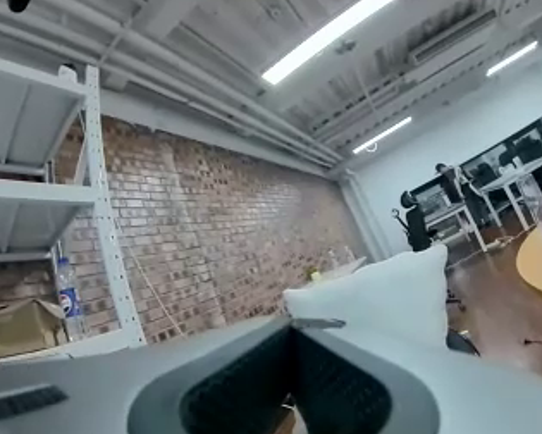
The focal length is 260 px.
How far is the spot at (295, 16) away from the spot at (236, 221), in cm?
around 204.2 centimeters
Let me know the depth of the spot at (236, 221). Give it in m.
around 2.385 meters
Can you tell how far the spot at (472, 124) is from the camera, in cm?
around 390.7 centimeters
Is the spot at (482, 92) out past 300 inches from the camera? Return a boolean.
false
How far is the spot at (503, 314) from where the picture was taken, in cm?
around 147.6 centimeters
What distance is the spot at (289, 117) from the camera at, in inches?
around 151.1 inches
